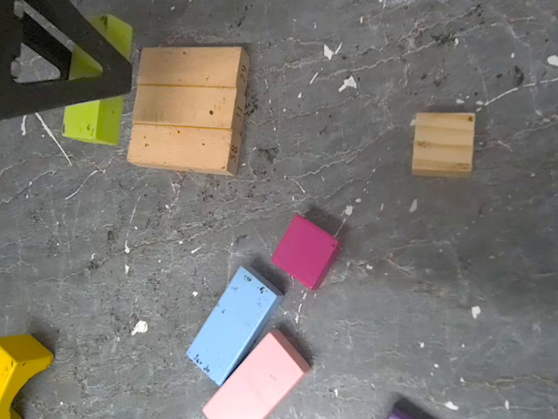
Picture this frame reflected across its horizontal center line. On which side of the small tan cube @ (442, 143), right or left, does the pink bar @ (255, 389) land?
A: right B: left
B
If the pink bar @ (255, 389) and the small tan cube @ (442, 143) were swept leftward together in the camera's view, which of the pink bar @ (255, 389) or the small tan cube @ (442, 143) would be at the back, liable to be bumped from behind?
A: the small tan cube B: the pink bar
A
